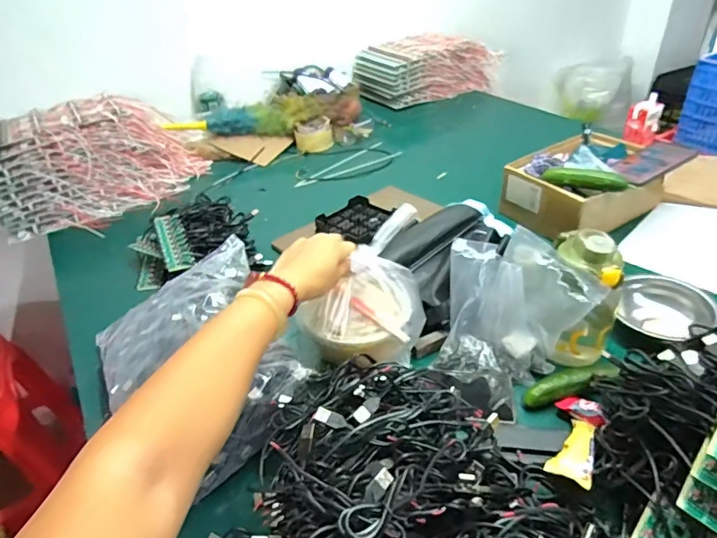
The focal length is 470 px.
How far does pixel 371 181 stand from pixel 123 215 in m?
0.54

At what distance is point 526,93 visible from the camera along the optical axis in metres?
2.07

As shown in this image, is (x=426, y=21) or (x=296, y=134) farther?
(x=426, y=21)

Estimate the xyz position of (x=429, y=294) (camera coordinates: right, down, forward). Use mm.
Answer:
(97, 35, 652)

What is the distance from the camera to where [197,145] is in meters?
1.18

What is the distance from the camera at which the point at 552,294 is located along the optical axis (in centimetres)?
52.6

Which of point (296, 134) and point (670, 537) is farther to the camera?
point (296, 134)

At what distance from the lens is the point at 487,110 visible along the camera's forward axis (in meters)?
1.37

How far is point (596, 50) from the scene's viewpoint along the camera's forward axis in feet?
6.63

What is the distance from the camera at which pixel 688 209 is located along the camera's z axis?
0.84m

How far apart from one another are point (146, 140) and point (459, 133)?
771 millimetres

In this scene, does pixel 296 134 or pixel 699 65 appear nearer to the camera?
pixel 296 134

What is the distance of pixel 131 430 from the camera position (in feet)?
0.99

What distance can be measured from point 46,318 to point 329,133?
35.60 inches

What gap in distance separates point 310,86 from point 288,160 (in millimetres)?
290

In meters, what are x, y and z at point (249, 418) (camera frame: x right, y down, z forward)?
(-0.113, 0.154, 0.486)

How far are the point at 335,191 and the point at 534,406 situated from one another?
0.64 metres

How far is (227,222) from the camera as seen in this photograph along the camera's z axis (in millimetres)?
860

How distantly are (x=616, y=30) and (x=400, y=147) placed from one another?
1476mm

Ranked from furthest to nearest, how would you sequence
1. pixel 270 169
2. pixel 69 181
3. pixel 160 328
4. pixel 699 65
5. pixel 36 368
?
1. pixel 699 65
2. pixel 36 368
3. pixel 270 169
4. pixel 69 181
5. pixel 160 328

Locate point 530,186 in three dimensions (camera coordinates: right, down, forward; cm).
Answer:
(29.8, -14.3, 82.1)

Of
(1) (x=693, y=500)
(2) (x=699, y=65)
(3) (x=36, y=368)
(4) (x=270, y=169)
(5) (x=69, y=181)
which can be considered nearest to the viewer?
(1) (x=693, y=500)

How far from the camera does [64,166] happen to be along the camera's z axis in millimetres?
968
